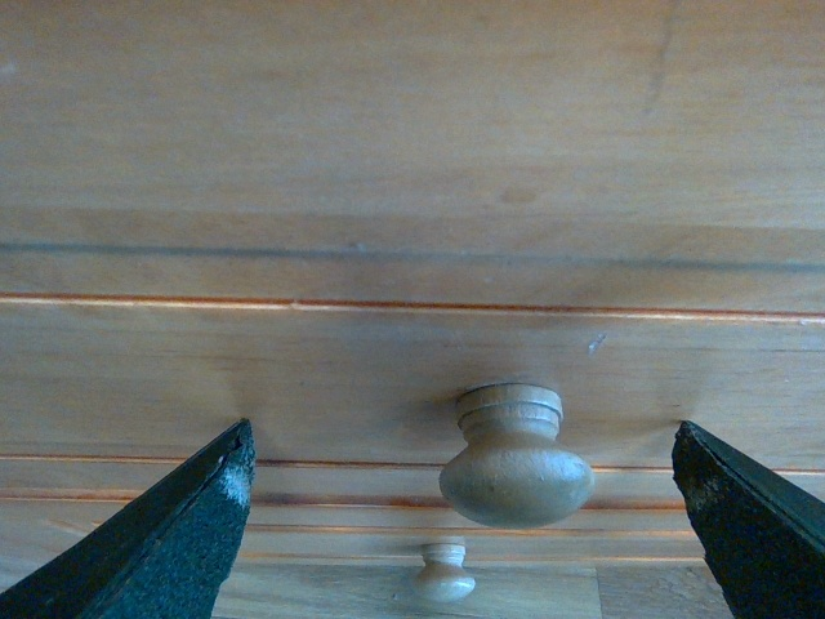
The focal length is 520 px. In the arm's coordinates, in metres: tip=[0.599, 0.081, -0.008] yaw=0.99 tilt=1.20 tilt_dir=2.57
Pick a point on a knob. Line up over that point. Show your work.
Knob: at (516, 454)
Where the gripper would land: (453, 430)
Error right in the picture ≈ 0.008 m
Error up in the picture ≈ -0.014 m
Picture right, in the arm's axes = (cos(yaw), sin(yaw)) = (cos(0.99), sin(0.99)) = (0.549, 0.836)
Picture up, in the arm's axes = (-sin(yaw), cos(yaw)) = (-0.836, 0.549)
Move = error right × picture right + error up × picture up = 0.008 × (0.549, 0.836) + (-0.014) × (-0.836, 0.549) = (0.016, -0.001) m
Goal = tip + move = (0.599, 0.081) + (0.016, -0.001) = (0.615, 0.080) m
Distance to move = √(0.016² + (-0.001)²) = 0.016 m
Lined up before moving (within 0.02 m)? 0.016 < 0.02, so yes
